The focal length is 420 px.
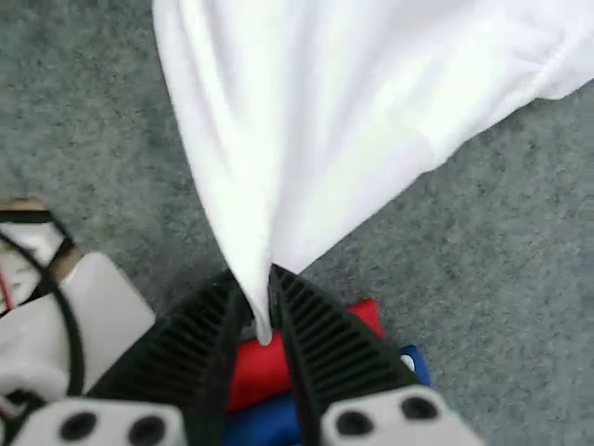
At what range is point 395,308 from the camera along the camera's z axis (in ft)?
0.811

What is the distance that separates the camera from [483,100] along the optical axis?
0.646ft

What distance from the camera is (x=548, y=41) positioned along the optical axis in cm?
19.9

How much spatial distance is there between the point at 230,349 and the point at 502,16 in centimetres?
18.9

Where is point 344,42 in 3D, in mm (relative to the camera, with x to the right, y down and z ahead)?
(22, -72, 176)

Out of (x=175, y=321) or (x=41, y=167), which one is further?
(x=41, y=167)

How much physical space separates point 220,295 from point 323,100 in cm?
10.0

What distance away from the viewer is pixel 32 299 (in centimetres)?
17.7

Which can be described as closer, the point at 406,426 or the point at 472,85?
the point at 406,426

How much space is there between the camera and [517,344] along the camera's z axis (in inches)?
11.05

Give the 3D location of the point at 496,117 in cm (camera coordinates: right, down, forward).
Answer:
(9.9, -4.8, 20.5)

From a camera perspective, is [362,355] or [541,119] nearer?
[362,355]

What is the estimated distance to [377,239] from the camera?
22.8cm

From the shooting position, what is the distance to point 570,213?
25.3cm

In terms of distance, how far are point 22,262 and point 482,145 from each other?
223 millimetres

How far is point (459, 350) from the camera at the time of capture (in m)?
0.271

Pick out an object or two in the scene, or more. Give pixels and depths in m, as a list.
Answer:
- white shirt [316,122]: 0.179 m

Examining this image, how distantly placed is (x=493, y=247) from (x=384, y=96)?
121 mm
